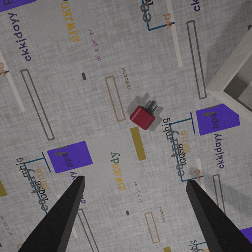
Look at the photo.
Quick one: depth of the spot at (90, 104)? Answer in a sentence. I'd say 26.9 centimetres.
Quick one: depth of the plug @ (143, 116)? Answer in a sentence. I'd say 25.9 centimetres.
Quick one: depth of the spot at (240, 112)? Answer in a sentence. I'd say 25.6 centimetres.
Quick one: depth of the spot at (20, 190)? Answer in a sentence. I'd say 30.1 centimetres.
